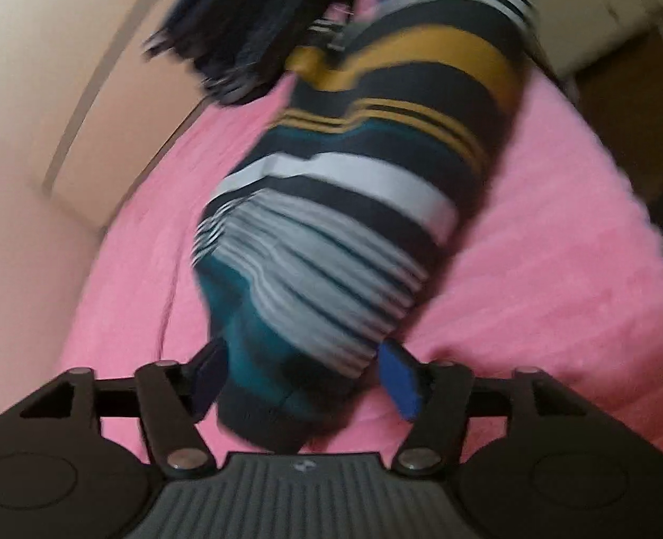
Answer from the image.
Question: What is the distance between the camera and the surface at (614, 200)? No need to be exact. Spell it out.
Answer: Fourteen centimetres.

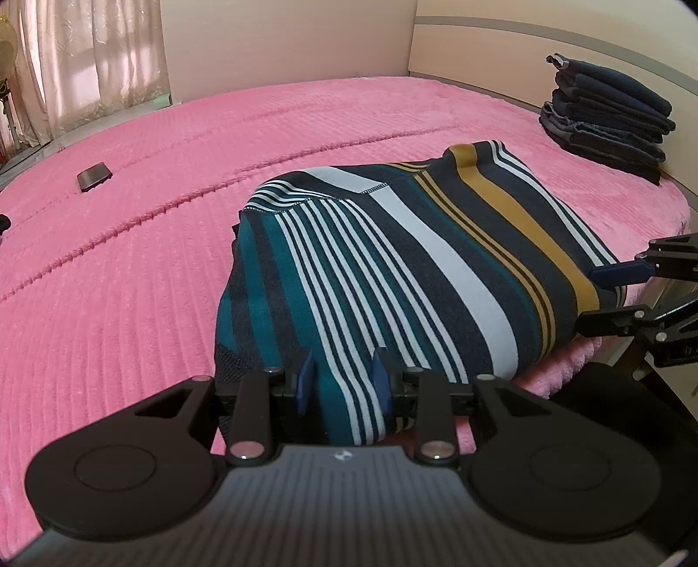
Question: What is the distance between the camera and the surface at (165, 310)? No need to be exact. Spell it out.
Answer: Twenty-four centimetres.

